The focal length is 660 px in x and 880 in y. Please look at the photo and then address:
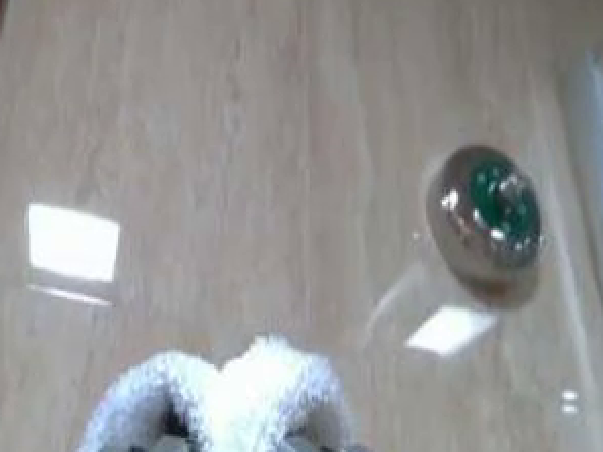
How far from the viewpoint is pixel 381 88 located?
61.0 centimetres

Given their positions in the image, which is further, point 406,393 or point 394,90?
point 394,90

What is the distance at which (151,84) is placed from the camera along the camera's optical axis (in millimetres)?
525

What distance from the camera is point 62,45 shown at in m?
0.507

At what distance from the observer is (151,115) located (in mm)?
514

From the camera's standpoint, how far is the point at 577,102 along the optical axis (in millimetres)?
666

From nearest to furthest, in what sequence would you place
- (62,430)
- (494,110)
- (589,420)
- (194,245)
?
1. (62,430)
2. (194,245)
3. (589,420)
4. (494,110)

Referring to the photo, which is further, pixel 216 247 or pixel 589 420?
pixel 589 420

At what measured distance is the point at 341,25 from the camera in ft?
2.041

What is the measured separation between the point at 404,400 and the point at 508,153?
0.223m

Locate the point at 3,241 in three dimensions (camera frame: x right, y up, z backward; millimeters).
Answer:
(-206, -8, -431)

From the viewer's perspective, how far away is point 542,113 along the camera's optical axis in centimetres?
66.9

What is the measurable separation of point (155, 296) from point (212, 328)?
1.73 inches

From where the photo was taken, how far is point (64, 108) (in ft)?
1.598

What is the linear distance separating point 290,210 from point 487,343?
17.2cm

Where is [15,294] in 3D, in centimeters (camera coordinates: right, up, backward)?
(-19.3, -3.5, -42.2)

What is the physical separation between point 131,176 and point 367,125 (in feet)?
0.697

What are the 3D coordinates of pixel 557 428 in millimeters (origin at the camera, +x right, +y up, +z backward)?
(189, -115, -542)

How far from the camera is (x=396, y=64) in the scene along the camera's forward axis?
24.70 inches

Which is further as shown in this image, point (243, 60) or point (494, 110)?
point (494, 110)

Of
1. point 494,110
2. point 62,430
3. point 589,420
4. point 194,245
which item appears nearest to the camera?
point 62,430

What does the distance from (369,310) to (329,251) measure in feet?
0.149

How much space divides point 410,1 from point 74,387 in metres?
0.430
